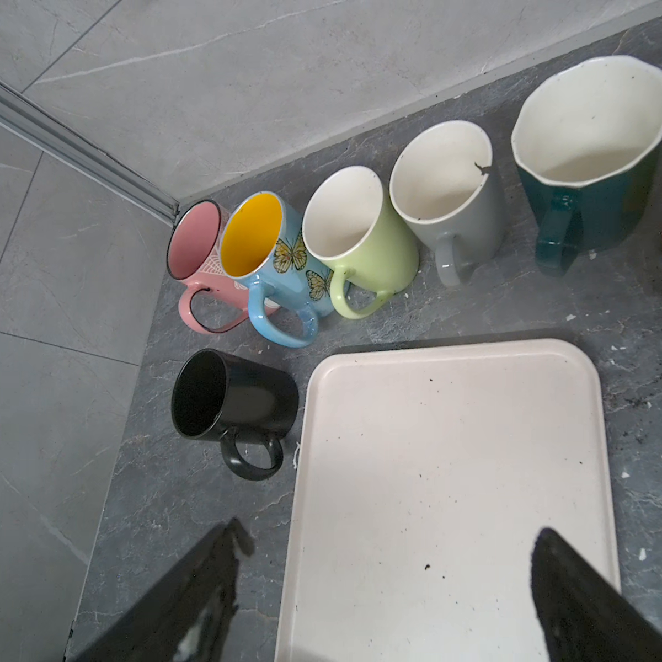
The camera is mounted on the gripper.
Q1. Project the centers of the black mug located at (232, 396) and the green mug located at (361, 254) onto the image's horizontal axis. Which end of the resulting interval, right or left, comes from the black mug located at (232, 396)?
A1. left

Q2. If you scatter-plot the objects' pixel coordinates on matplotlib's default y-up axes without inverting them, which of the blue butterfly mug located at (250, 246) or the black mug located at (232, 396) is plotted lower?
A2. the blue butterfly mug

Q3. Suppose someone exchanges the positions of the green mug located at (361, 254) and the blue butterfly mug located at (250, 246); where would the green mug located at (361, 254) sit relative to the blue butterfly mug located at (250, 246) in the photo, right or left?
A3. left

